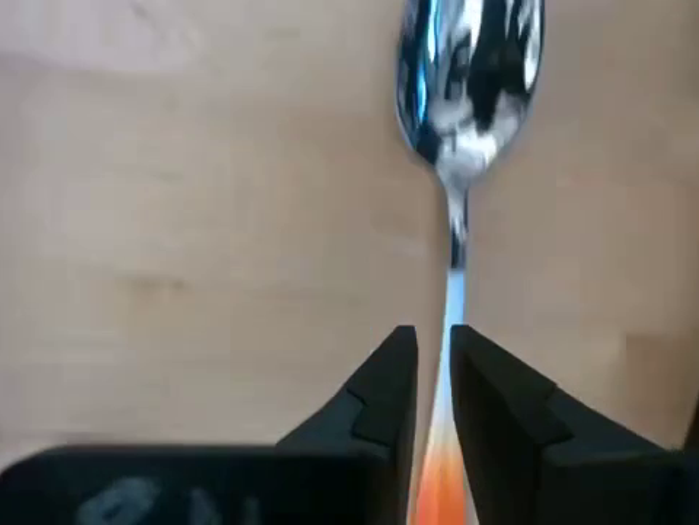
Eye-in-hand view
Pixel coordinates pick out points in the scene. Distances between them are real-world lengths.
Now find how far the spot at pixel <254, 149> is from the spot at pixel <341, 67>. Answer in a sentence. It comes to 2.8 centimeters.
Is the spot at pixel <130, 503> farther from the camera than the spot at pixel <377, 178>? no
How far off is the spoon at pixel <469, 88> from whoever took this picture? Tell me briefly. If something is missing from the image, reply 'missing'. 10.6 centimeters or so.
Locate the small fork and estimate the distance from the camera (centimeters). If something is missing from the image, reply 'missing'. missing
